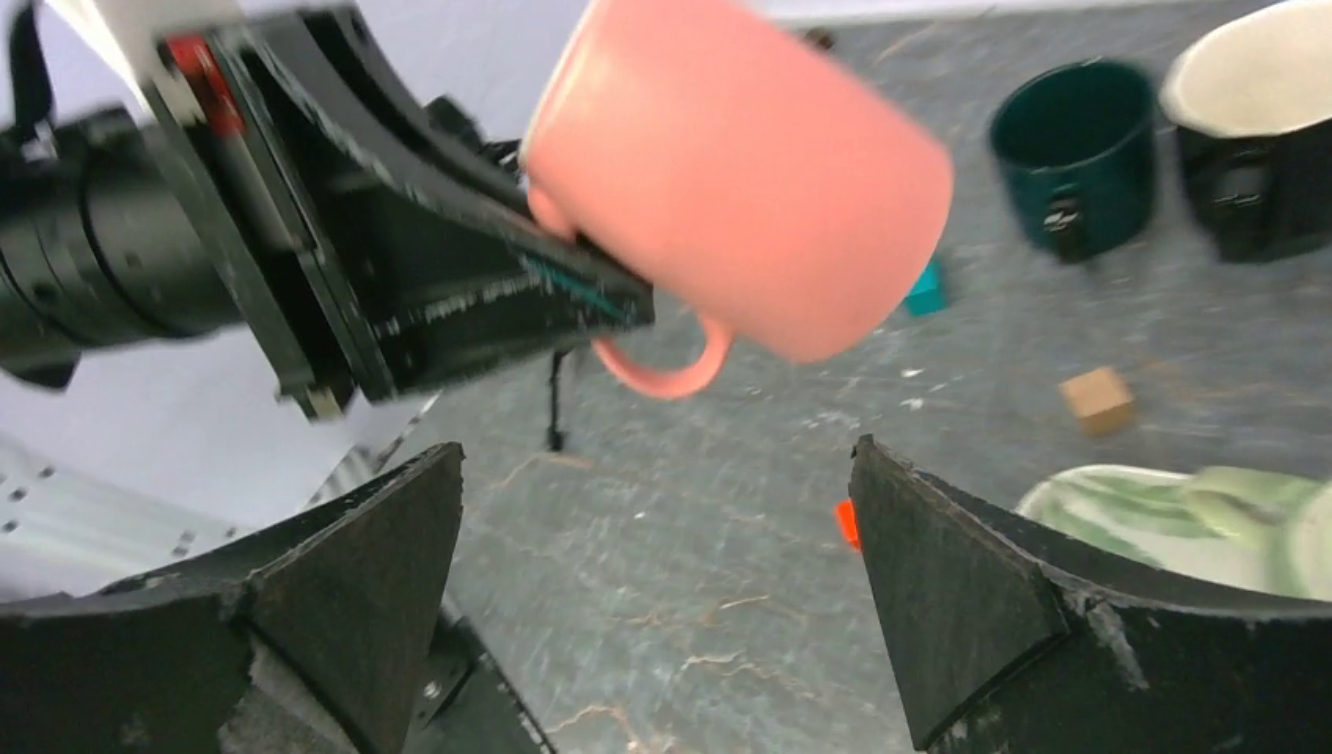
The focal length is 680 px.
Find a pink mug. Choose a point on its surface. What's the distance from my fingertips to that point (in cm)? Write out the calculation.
Where the fingertips would meet: pixel (655, 455), depth ~ 15.0 cm
Pink mug: pixel (739, 173), depth ~ 16.6 cm
Forward = object depth - fingertip depth = 16.6 - 15.0 = 1.6 cm
Right of the fingertips ~ 2.0 cm
Down from the fingertips ~ -6.7 cm
Total distance = sqrt(forward**2 + right**2 + down**2) = sqrt(1.6**2 + 2.0**2 + (-6.7)**2) = 7.2 cm
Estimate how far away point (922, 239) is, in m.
0.179
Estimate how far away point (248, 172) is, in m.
0.158
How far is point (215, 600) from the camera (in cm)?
6.7
